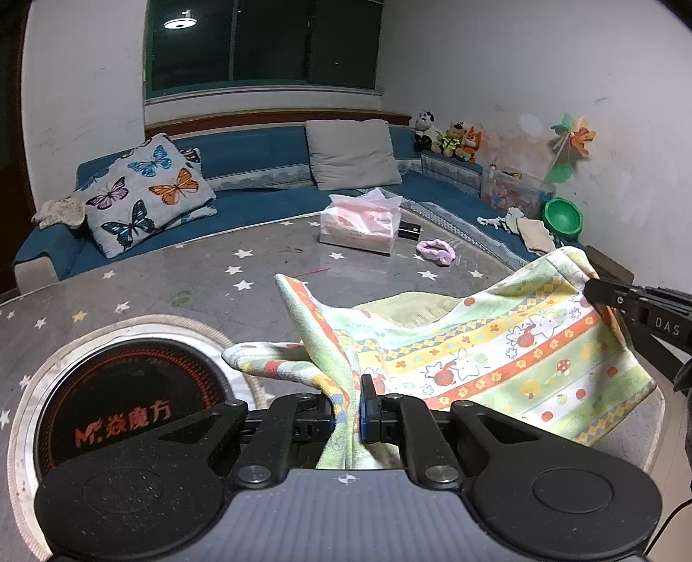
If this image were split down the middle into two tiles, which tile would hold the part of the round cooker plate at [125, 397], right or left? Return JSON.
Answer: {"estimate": "left"}
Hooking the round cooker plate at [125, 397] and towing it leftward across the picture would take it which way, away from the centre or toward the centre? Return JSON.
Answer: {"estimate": "away from the centre"}
